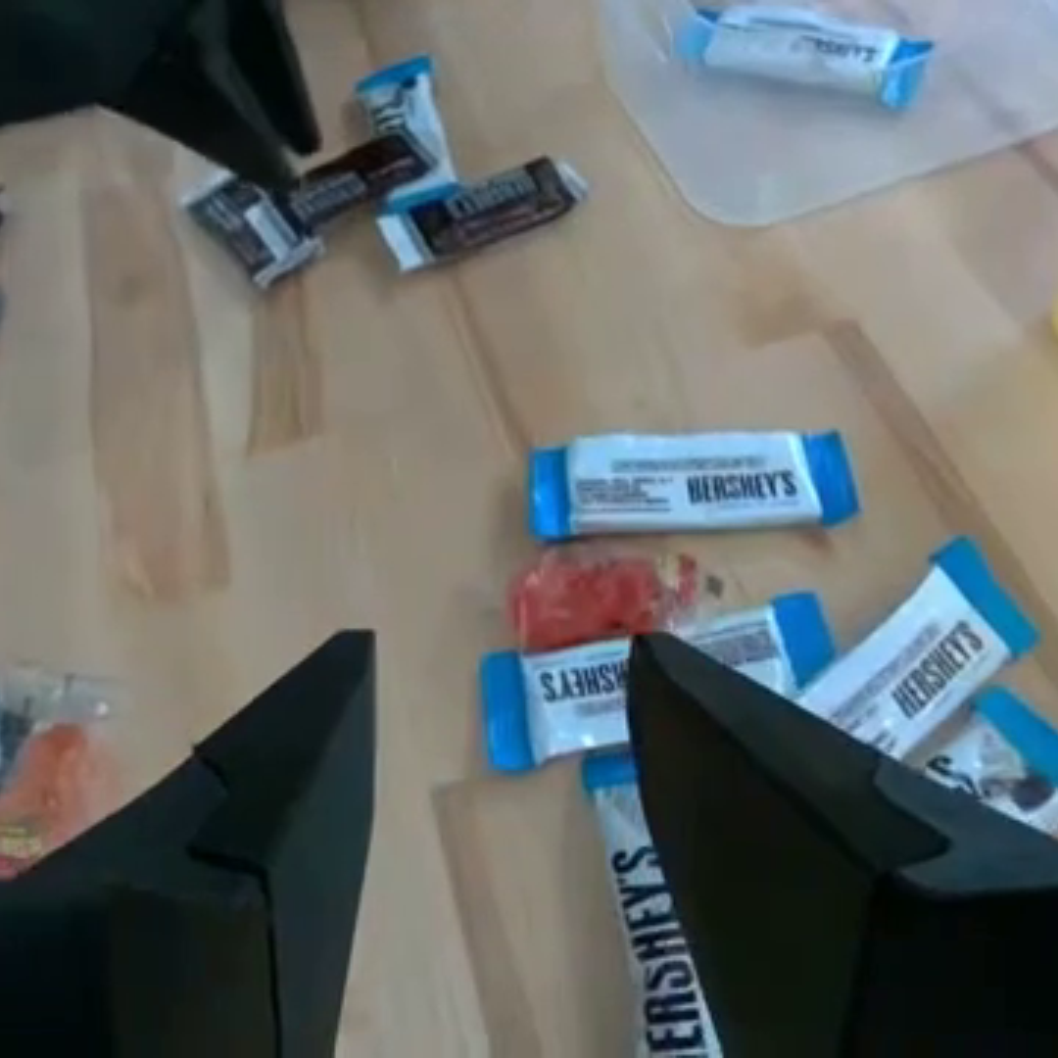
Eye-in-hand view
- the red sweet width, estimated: 1.0 inches
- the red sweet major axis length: 2.0 inches
